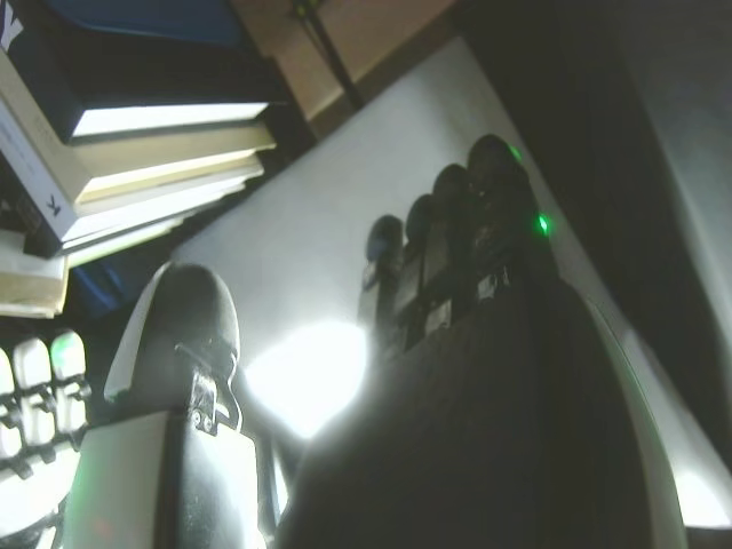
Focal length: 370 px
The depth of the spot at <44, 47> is 15.7 centimetres.
